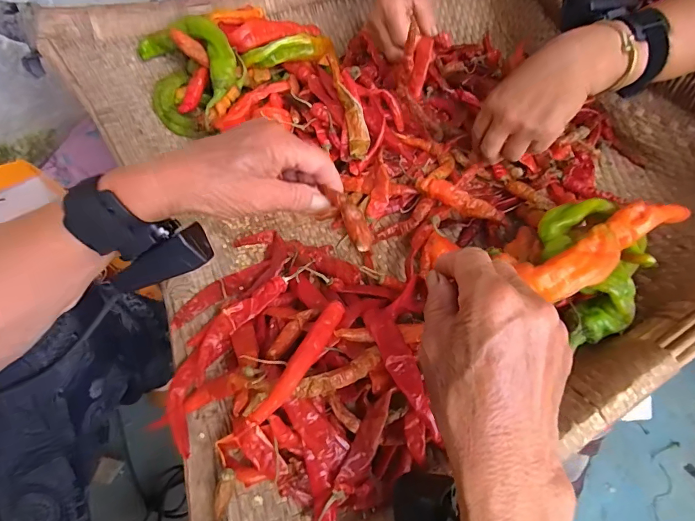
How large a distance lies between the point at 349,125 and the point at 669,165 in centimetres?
37.5

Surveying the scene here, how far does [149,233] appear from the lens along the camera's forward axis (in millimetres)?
282

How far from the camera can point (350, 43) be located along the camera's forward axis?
0.56 meters

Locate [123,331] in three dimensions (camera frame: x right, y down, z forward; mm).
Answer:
(-220, 69, 402)

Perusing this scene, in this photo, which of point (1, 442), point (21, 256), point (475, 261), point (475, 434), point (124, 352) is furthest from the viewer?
point (124, 352)

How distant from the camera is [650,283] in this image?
0.35 metres

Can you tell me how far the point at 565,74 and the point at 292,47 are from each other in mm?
299

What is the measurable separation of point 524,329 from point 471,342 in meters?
0.03

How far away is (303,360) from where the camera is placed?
27.5 centimetres

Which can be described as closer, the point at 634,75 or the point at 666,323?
the point at 666,323

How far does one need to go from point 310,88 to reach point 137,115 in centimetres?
20.7

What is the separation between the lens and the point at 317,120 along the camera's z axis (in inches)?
17.48

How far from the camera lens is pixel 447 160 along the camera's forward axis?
1.460ft

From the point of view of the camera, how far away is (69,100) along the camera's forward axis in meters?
0.80

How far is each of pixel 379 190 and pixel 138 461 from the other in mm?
595

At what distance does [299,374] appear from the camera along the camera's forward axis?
0.27m

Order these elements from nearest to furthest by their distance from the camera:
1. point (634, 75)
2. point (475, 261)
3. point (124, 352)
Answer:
point (475, 261) → point (634, 75) → point (124, 352)

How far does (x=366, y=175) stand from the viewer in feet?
1.42

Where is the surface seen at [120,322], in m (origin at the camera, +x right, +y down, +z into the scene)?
(-0.219, 0.060, 0.395)

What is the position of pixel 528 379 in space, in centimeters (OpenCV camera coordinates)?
(8.5, 5.6, 19.2)

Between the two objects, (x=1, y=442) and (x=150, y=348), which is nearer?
(x=1, y=442)

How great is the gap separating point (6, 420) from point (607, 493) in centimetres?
79.4

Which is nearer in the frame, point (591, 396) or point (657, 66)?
point (591, 396)
